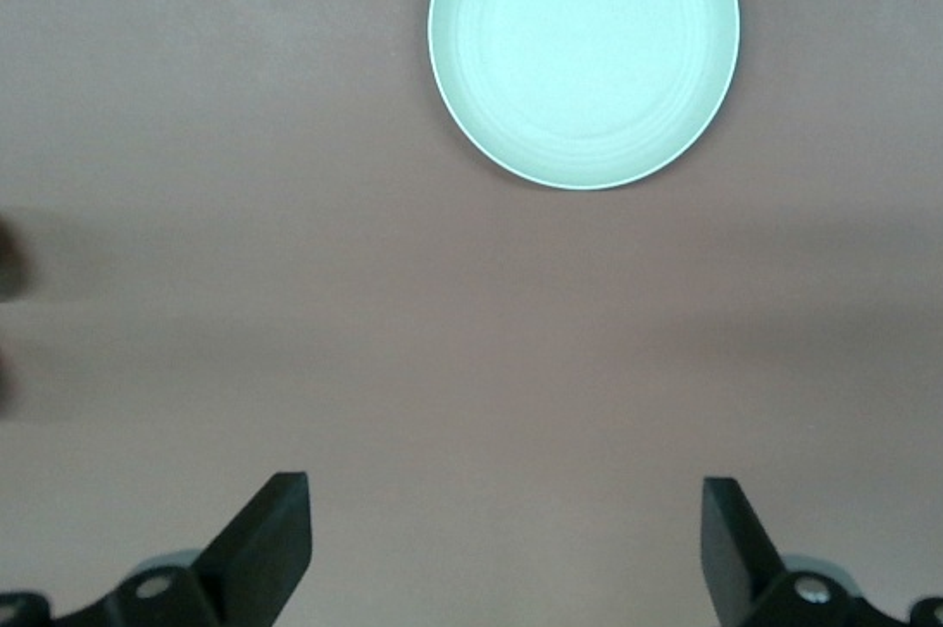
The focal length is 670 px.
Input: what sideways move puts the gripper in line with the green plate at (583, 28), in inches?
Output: It comes to 1.4 in to the right.
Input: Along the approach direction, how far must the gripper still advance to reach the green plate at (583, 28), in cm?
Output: 36.1 cm ahead.
